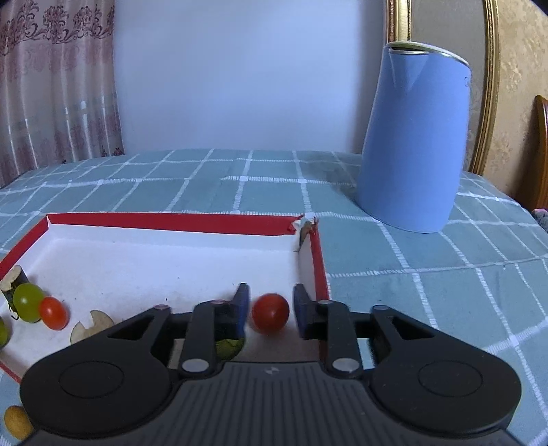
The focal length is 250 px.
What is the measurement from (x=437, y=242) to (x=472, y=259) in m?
0.054

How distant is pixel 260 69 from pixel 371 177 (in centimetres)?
74.5

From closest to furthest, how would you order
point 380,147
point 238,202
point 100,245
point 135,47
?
point 100,245 < point 380,147 < point 238,202 < point 135,47

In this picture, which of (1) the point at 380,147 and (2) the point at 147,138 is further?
(2) the point at 147,138

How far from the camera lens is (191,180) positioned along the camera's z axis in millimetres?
389

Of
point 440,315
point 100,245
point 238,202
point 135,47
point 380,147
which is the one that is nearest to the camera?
point 440,315

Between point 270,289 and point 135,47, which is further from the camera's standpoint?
point 135,47

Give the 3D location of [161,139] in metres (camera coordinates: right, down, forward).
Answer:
(-0.511, -0.413, 1.077)

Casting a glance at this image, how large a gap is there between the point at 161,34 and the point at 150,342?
4.018ft

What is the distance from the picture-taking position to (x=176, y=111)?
0.985 m

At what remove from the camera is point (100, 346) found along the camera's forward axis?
0.055 m

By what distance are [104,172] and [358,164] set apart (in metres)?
0.521

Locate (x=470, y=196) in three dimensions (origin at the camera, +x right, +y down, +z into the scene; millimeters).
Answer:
(400, -64, 397)

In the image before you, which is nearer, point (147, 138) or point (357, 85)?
point (357, 85)

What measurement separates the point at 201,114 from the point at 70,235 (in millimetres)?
874

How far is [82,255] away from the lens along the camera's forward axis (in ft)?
0.731

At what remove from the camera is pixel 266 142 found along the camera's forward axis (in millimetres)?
967

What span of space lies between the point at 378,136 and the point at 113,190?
1.328 ft

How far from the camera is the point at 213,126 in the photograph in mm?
986

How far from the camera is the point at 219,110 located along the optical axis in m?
0.943

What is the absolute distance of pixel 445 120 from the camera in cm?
21.9

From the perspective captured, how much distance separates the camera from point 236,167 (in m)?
0.441

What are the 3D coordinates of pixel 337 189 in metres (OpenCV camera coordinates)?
(0.102, -0.059, 0.379)
